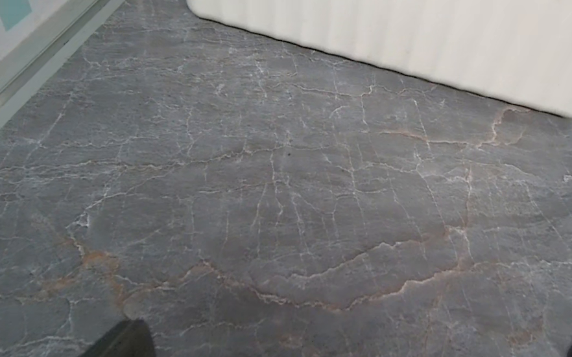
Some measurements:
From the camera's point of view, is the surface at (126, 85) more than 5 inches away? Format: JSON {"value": true}
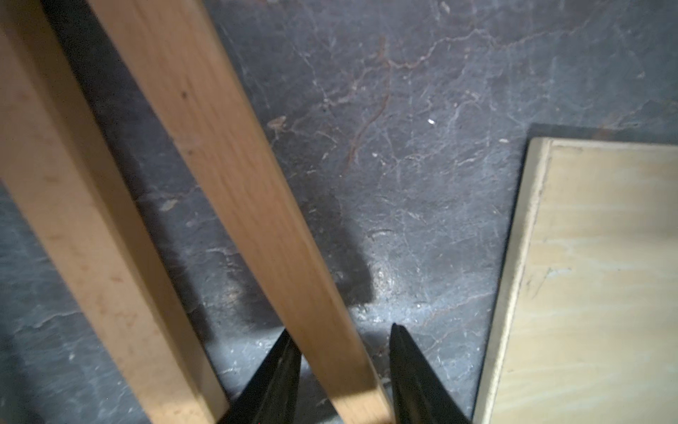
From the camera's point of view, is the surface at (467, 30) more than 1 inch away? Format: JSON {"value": true}
